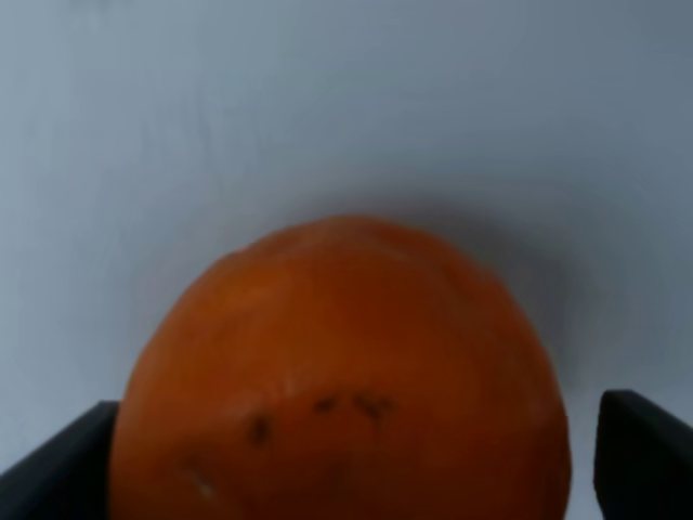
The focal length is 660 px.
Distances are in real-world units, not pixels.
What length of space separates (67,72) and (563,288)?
114 millimetres

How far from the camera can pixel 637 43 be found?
0.134 meters

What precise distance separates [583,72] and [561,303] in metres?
0.051

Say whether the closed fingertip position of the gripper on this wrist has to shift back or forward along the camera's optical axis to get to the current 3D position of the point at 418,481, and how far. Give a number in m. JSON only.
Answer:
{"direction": "back", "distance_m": 0.029}

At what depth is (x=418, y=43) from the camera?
131mm

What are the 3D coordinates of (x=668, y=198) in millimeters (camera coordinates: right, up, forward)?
(70, 14, 146)

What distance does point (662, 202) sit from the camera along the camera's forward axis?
14.6 cm

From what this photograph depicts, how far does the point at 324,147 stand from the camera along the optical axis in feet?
0.453

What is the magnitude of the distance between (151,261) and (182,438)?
61 mm

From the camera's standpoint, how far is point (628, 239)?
14.9cm

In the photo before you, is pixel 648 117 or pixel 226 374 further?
pixel 648 117

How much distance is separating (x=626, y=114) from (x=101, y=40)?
4.18 inches

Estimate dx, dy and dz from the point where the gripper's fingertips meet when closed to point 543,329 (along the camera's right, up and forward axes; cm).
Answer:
(4.3, 1.4, 3.4)

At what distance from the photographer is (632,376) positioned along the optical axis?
0.529 ft

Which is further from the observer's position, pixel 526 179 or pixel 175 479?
pixel 526 179

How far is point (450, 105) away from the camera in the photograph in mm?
135

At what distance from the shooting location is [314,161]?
0.139 metres

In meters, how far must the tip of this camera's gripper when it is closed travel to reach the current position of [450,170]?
0.057

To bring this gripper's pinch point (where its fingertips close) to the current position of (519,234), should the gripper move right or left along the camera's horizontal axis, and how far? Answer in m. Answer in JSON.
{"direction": "right", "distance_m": 0.035}

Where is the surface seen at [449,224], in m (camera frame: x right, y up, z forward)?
(0.022, 0.008, 0.145)

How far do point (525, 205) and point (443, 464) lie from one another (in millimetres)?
71

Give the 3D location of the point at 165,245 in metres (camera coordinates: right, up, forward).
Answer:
(-0.039, 0.003, 0.142)

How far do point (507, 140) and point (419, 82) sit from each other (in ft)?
0.073

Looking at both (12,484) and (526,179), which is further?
(526,179)

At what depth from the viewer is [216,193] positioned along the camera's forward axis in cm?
13.9
